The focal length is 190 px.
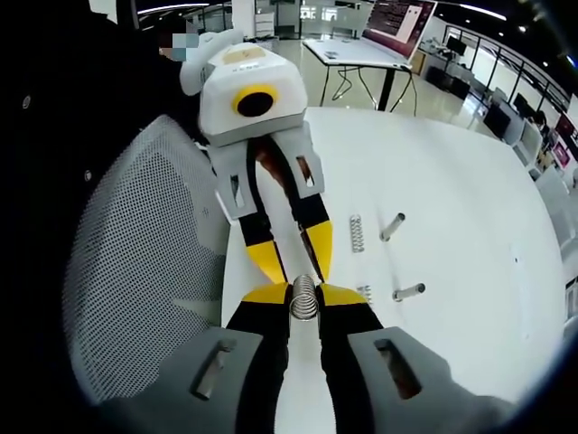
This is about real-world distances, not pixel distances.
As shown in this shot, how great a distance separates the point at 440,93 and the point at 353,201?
431.1 centimetres

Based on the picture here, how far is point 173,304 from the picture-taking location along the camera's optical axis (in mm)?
175

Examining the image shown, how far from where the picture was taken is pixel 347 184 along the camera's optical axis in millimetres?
330

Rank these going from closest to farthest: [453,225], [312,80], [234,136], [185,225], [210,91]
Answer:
[210,91]
[234,136]
[185,225]
[453,225]
[312,80]

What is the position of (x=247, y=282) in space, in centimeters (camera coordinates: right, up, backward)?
(-6.3, -9.4, -23.0)

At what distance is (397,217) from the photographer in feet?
0.709

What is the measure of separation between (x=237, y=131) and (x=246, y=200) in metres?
0.051

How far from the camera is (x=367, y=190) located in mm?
324

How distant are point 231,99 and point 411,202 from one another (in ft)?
1.107

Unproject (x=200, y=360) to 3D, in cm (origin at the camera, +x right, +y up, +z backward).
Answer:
(-3.2, -5.1, -4.3)

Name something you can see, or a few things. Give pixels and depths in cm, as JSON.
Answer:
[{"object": "small metal spring", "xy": [304, 306], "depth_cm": 9.7}, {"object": "loose spring", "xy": [357, 233], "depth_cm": 27.2}, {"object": "pin", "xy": [393, 227], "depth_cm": 22.7}]

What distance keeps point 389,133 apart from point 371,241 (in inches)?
12.84

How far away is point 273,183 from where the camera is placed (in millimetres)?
328

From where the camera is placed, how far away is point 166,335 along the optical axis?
0.147 meters

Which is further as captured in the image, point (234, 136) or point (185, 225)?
point (185, 225)

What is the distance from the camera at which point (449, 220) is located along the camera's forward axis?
288 mm

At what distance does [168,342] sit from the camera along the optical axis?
0.145 meters

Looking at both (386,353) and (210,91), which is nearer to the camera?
(386,353)
